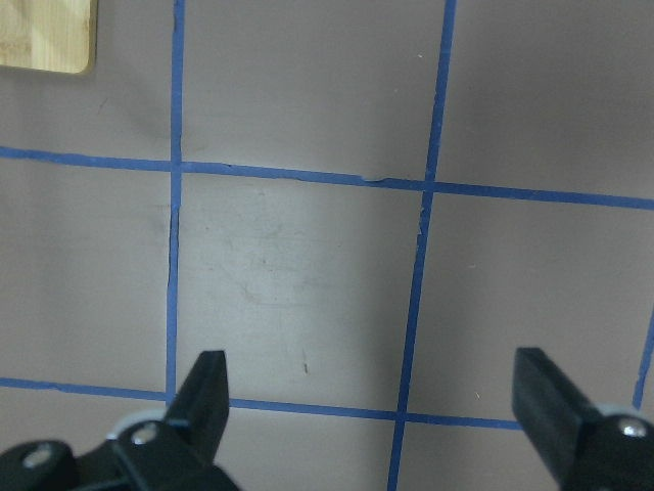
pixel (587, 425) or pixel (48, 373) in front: Pixel (587, 425)
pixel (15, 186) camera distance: 46 centimeters
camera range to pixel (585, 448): 10 centimeters
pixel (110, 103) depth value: 44 centimeters
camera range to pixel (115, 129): 45 centimeters
